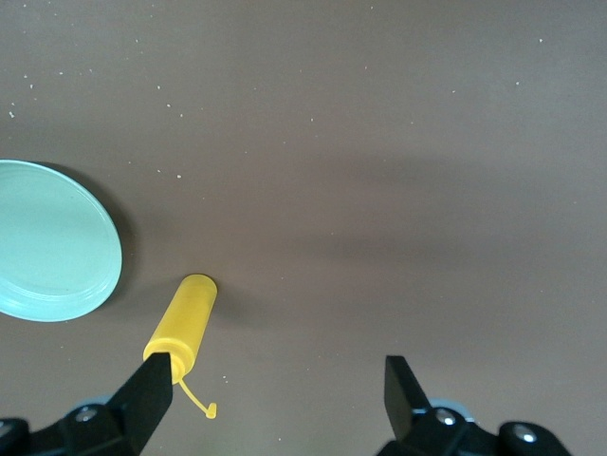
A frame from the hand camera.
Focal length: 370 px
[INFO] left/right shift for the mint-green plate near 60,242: 28 centimeters to the left
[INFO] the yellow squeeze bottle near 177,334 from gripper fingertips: 23 centimeters
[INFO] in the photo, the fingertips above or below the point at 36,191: below
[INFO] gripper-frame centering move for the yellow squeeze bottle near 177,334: 11 centimeters to the left, 6 centimeters down
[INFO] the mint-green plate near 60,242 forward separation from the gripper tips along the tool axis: 28 centimeters
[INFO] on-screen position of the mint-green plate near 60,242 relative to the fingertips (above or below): above
